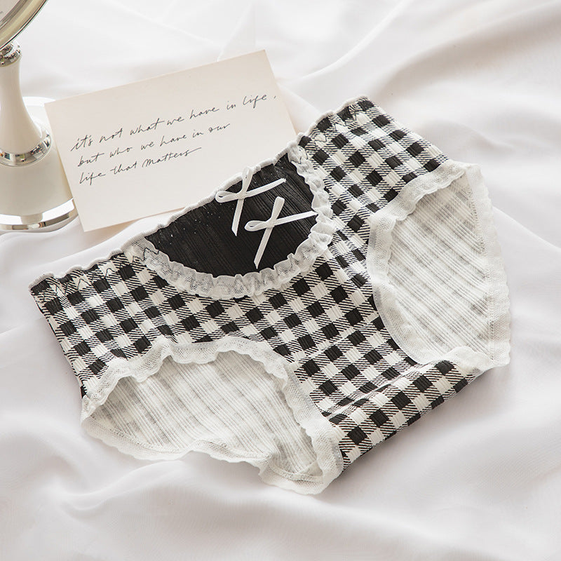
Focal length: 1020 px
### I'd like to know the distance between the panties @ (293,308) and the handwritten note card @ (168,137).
6.6 inches

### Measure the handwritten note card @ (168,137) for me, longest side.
6.2 inches

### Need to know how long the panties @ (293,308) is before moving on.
10.5 inches

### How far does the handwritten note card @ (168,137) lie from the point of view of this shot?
27.8 inches

